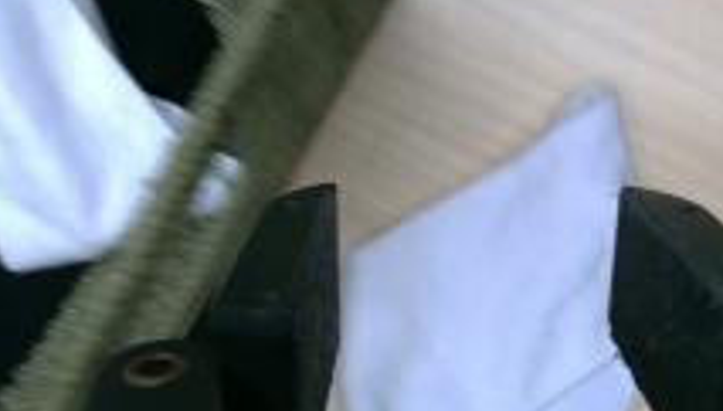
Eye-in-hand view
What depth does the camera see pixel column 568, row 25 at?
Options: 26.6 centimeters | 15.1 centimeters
26.6 centimeters
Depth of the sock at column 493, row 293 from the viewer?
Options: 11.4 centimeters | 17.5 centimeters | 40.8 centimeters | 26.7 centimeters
26.7 centimeters
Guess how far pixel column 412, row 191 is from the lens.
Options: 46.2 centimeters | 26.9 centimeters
26.9 centimeters
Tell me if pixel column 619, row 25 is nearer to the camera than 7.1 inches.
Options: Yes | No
No
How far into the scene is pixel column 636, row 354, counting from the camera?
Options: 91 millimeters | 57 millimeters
91 millimeters
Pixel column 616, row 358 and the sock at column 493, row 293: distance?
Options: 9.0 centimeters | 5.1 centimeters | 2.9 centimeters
5.1 centimeters
